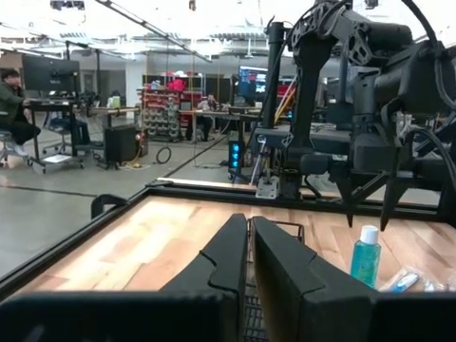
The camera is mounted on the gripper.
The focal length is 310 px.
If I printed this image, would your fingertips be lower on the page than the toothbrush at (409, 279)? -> No.
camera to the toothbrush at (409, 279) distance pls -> 43 centimeters.
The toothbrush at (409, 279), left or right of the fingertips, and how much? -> Maybe 25 centimeters right.
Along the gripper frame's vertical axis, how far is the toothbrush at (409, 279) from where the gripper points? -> Offset is 23 centimeters down.
